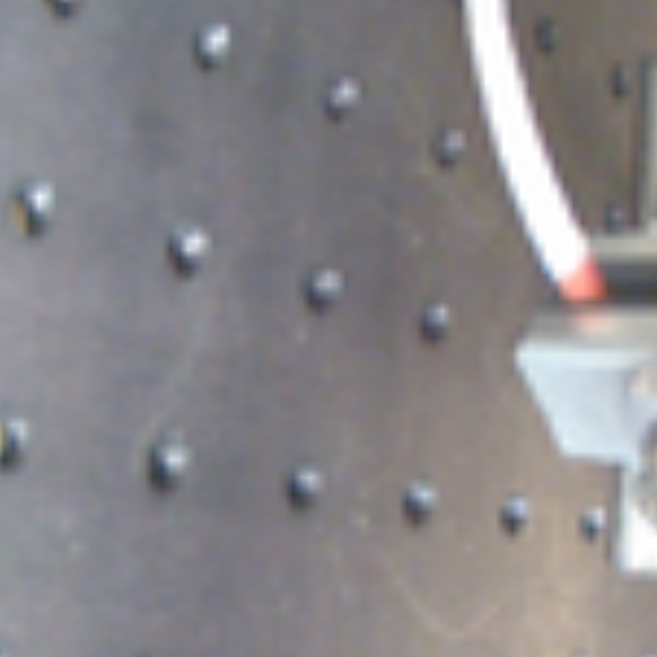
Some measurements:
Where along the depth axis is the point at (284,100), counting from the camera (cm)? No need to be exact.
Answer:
15
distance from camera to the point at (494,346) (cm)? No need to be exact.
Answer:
18
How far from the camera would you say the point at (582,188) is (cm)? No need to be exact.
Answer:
19
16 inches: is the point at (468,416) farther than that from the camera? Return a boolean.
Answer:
False
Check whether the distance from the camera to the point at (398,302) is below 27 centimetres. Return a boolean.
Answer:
True
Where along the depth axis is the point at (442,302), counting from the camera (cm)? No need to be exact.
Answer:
17
